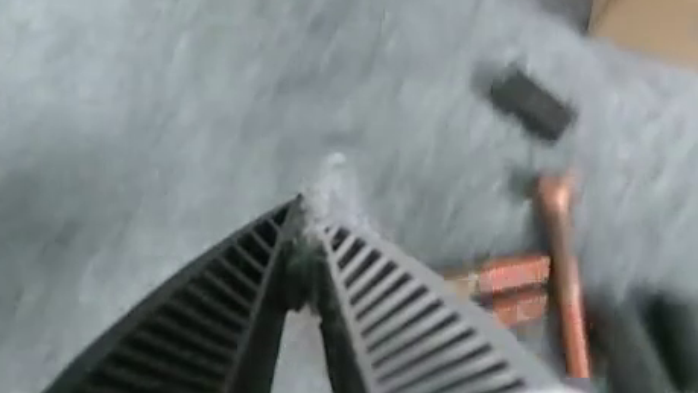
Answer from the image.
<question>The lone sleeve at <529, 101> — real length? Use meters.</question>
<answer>0.033 meters, roughly.</answer>
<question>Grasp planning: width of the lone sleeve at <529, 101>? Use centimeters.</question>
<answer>Probably around 1.6 centimeters.</answer>
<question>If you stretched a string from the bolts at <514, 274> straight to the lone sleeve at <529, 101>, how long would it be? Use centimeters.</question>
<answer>Looks like 6.7 centimeters.</answer>
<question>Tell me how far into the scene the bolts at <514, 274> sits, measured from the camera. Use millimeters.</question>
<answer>Its depth is about 241 millimeters.</answer>
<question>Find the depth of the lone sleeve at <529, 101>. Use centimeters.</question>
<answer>The camera is 26.7 centimeters from the lone sleeve at <529, 101>.</answer>
